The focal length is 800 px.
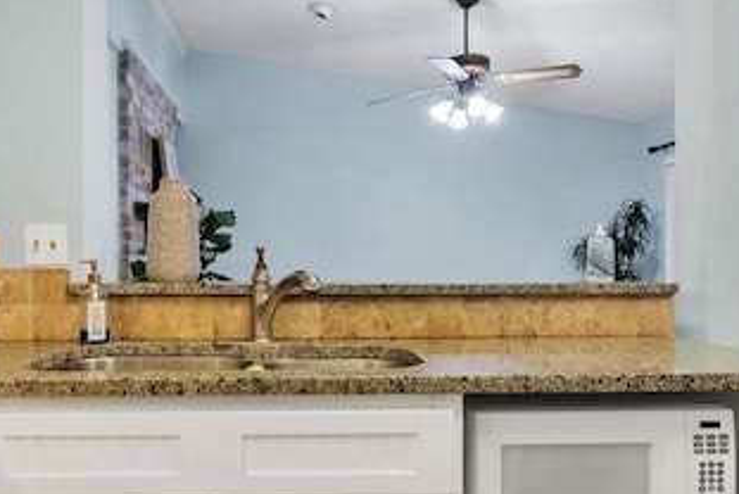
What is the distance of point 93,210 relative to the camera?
2.06m

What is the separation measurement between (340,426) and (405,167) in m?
5.01

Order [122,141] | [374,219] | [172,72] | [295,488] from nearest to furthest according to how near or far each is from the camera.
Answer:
[295,488]
[122,141]
[172,72]
[374,219]

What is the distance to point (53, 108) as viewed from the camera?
1982mm

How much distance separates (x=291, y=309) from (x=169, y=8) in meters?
3.32

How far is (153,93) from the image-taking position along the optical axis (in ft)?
14.3

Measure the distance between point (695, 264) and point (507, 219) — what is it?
4367 mm

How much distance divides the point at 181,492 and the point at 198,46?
490cm

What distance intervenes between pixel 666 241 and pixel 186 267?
5398 millimetres

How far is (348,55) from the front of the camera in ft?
18.6

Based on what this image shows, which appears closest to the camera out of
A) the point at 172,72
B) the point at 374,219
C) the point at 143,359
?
the point at 143,359

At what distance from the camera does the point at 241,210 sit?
5958 millimetres

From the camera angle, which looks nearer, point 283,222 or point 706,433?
point 706,433

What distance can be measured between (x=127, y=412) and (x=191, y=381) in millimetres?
127

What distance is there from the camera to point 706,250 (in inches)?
83.2

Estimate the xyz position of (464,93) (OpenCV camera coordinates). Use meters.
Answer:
(0.50, -0.82, 4.40)

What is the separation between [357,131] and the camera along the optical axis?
20.3 feet

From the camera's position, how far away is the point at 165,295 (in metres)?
2.01

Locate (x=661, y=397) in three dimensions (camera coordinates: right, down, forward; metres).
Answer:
(0.54, 0.29, 1.53)

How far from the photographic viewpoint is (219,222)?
134 inches

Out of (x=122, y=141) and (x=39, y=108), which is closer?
(x=39, y=108)

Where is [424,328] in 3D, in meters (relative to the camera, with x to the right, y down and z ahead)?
(0.14, 0.21, 2.06)

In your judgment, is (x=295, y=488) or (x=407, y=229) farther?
(x=407, y=229)
